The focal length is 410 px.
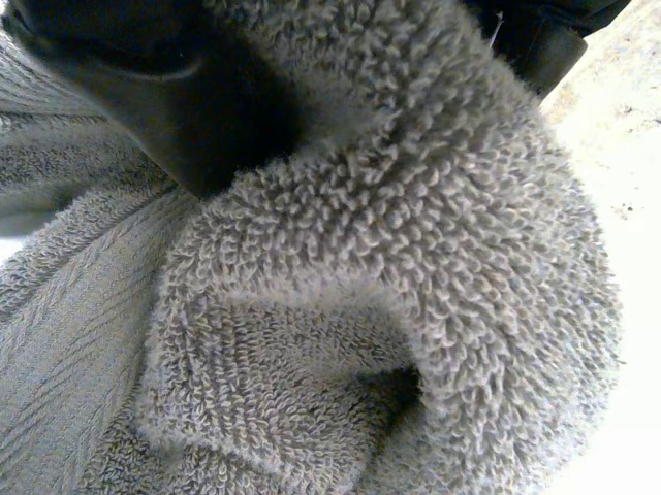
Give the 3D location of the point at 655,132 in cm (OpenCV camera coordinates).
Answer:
(43.7, -14.9, 53.7)

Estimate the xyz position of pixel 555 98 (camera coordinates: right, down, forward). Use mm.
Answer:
(346, -221, 612)

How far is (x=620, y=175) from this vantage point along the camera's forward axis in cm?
56.8

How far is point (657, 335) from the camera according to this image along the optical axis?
0.561 meters

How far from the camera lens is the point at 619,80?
0.556 metres

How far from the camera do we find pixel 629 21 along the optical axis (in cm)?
54.1

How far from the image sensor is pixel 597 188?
1.932 feet

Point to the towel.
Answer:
[413,259]

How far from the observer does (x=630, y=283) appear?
57.5cm

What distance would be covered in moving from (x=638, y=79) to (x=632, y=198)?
0.159 metres

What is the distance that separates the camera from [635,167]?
555 millimetres

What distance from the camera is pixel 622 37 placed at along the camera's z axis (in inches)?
21.57
